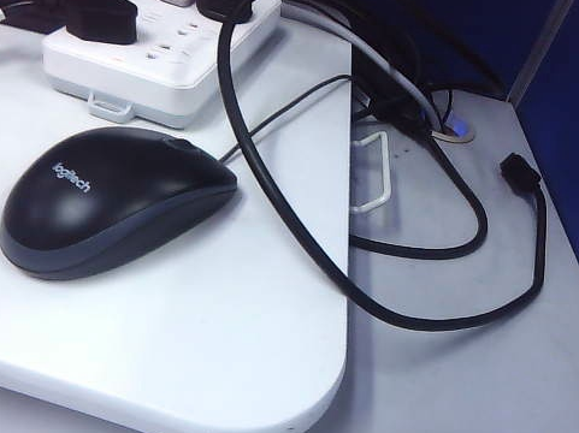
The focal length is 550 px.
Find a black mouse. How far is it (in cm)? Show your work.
Position in the image: (112, 202)
Opposite edges: (1, 249), (200, 149)
Size in pixels = sqrt((200 - 1)**2 + (249 - 149)**2) = 223 px
Physical size ~ 9.5 cm
Depth = focal length * physical size / size in pixels = 550 * 9.5 / 223 = 23.4 cm
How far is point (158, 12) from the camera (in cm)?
36.1
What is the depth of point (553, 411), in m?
0.303
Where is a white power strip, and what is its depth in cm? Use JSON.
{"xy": [160, 39], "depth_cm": 33.2}
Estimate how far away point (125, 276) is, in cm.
23.1
